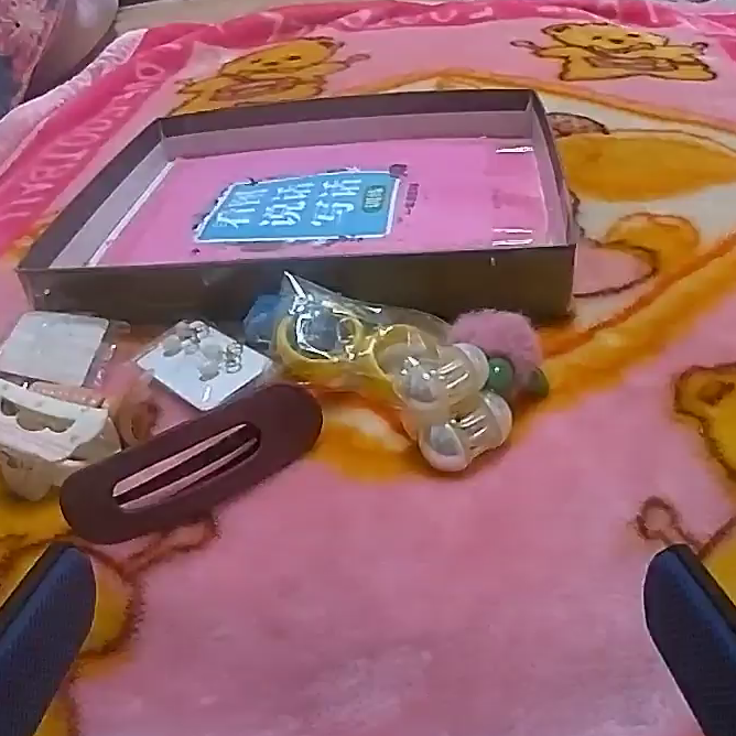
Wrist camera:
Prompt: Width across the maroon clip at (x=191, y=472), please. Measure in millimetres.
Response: 36 millimetres

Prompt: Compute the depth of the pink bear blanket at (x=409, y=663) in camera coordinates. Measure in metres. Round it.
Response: 0.20 metres

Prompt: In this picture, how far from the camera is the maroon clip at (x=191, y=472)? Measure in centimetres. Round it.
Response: 24 centimetres

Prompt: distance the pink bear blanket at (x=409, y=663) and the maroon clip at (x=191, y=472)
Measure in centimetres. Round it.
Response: 11 centimetres

